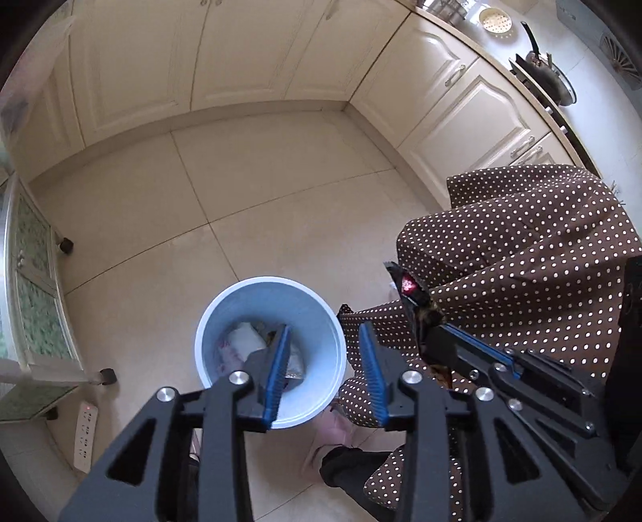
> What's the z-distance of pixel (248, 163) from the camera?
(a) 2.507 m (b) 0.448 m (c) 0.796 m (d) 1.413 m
c
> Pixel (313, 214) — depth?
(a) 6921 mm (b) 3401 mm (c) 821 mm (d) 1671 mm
c
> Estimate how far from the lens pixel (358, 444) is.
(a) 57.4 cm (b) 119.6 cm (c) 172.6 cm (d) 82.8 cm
a
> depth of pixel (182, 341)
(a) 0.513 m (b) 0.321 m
a
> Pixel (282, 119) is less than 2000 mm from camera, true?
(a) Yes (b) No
a
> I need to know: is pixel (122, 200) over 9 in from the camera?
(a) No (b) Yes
b
